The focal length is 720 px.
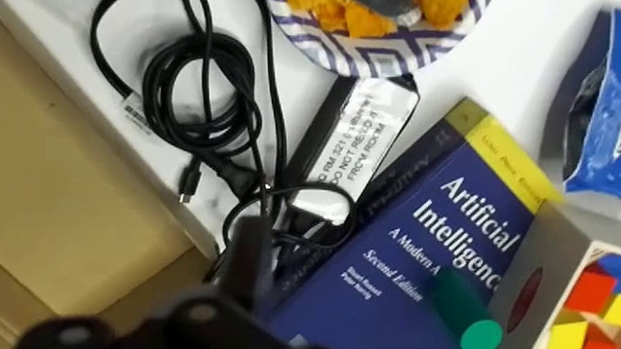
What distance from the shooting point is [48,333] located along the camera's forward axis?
10.7 cm

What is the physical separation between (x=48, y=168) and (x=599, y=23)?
38.1 cm

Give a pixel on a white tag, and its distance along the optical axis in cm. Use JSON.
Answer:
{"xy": [137, 113], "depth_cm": 44.9}

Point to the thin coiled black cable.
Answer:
[194,134]

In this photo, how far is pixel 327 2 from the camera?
433 mm

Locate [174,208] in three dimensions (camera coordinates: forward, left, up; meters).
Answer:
(0.473, 0.090, -0.022)

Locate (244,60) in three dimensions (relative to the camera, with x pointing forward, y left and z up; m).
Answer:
(0.443, 0.041, 0.070)

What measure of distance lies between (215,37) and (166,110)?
0.174 feet

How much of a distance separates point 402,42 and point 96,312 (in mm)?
282

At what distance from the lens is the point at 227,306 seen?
11.7 cm

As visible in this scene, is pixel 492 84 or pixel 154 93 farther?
pixel 492 84

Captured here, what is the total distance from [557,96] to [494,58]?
0.06 m

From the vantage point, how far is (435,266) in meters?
0.51

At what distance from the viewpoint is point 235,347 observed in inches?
4.16

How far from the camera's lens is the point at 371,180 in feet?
1.69

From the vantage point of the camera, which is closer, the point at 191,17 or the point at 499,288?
the point at 191,17

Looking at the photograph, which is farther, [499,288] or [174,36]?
[499,288]

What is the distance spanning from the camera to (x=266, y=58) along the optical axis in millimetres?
455

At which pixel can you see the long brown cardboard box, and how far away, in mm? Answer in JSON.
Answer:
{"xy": [16, 148], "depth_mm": 441}

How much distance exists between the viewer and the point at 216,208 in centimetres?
49.5
